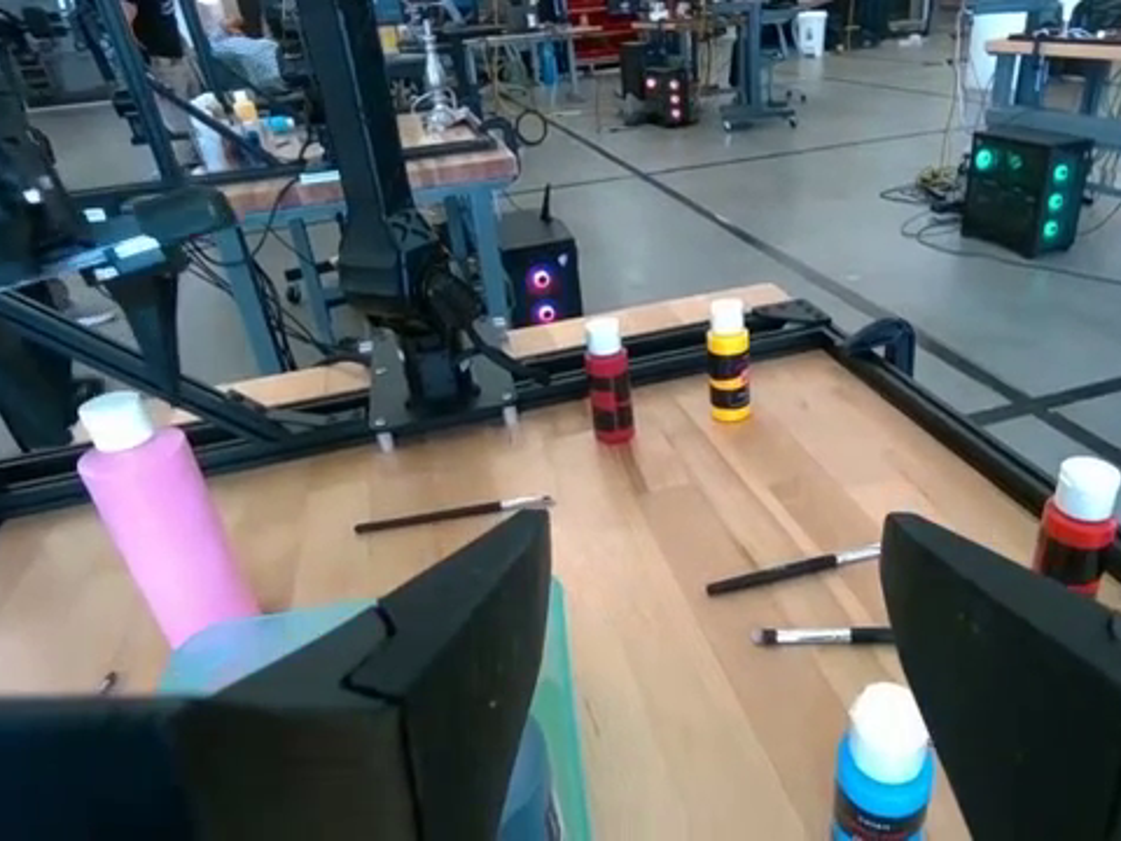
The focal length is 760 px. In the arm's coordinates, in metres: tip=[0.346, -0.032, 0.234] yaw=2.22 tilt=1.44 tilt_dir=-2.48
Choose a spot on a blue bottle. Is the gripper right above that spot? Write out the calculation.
Blue bottle: at (881, 795)
Spot straight below the gripper: below the image
Gap right in the image ≈ 0.052 m
Gap up in the image ≈ 0.081 m
Image right, in the arm's axes = (cos(yaw), sin(yaw)) = (cos(2.22), sin(2.22)) = (-0.605, 0.797)
Image up, in the arm's axes = (-sin(yaw), cos(yaw)) = (-0.797, -0.605)
Move = gap right · image right + gap up · image up = 0.052 · (-0.605, 0.797) + 0.081 · (-0.797, -0.605) = (-0.096, -0.008) m
Target = tip + move = (0.346, -0.032) + (-0.096, -0.008) = (0.250, -0.040) m
Distance to move = √((-0.096)² + (-0.008)²) = 0.096 m
Lined up (within 0.02 m)? 0.096 ≥ 0.02, so no
